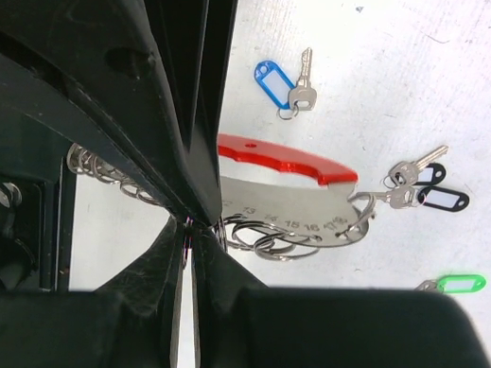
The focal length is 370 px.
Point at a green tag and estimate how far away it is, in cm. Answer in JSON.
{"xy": [452, 284], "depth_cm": 38.7}
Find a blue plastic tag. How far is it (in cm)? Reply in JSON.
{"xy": [272, 82], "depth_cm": 32.7}
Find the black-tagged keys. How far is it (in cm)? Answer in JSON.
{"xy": [424, 189], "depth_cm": 35.0}
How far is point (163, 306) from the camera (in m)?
0.069
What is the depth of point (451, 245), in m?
0.374
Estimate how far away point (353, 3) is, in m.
0.297
